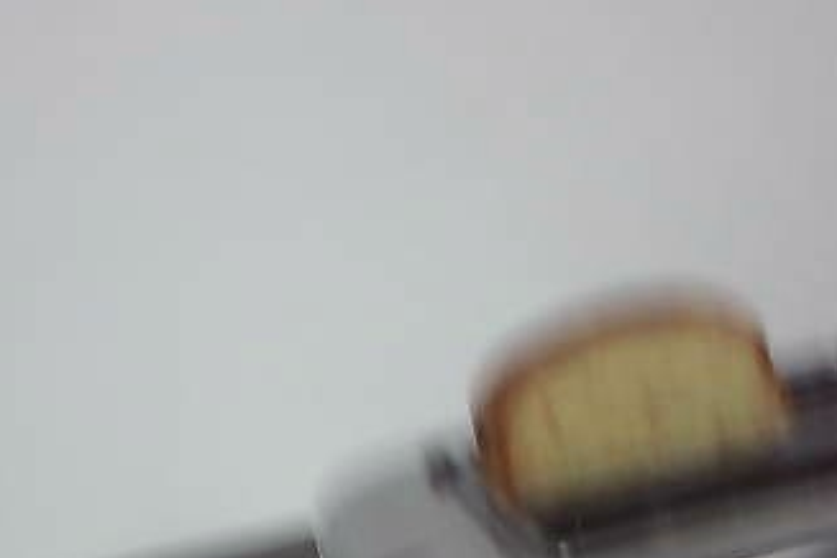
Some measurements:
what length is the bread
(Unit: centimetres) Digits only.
9.7

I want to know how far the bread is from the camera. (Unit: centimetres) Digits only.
37.6

